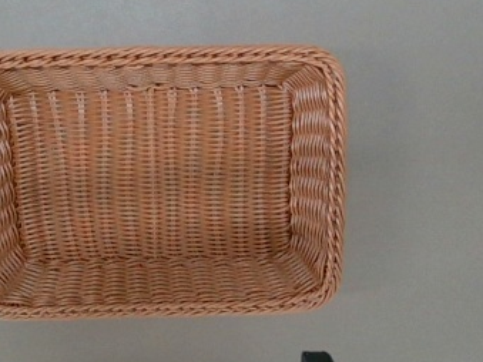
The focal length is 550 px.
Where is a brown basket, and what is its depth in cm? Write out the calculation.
Position in the image: (143, 181)
Edge pixels: (146, 49), (150, 314)
Size in the image = sqrt((150 - 146)^2 + (314 - 49)^2) = 265 px
True size ≈ 23.9 cm
Distance from the camera = focal length * true size / size in the image = 550 * 23.9 / 265 = 49.6 cm
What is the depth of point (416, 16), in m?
0.522
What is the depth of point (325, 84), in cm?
47.7
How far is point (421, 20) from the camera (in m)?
0.522
